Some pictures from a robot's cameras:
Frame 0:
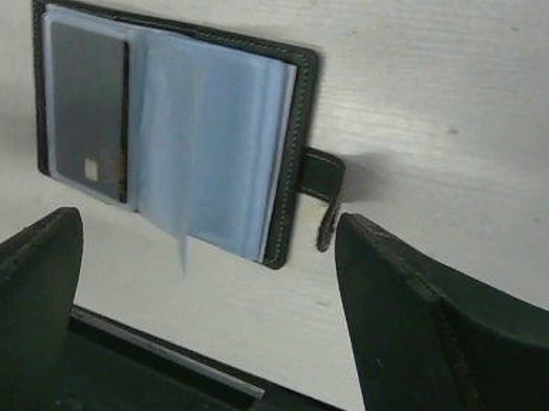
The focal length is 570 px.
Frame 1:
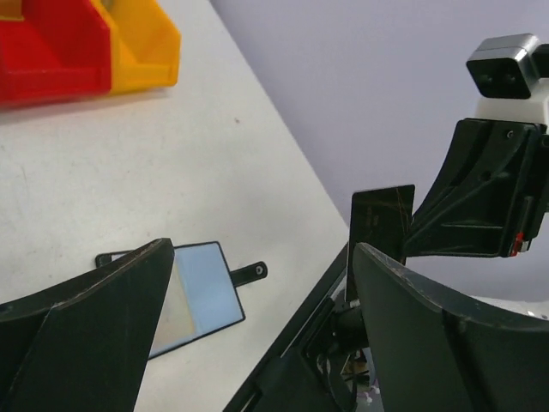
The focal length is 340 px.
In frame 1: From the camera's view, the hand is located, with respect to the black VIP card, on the left.
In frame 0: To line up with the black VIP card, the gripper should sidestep left.
